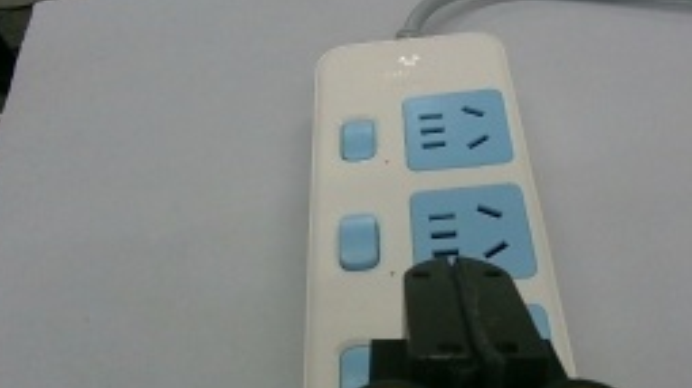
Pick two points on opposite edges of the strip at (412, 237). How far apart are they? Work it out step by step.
Real size ≈ 7.1 cm
Edge pixels: (307, 261), (541, 210)
Size in the image = sqrt((541 - 307)^2 + (261 - 210)^2) = 239 px
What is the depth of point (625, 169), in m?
0.217
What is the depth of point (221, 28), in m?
0.281
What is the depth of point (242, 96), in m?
0.254
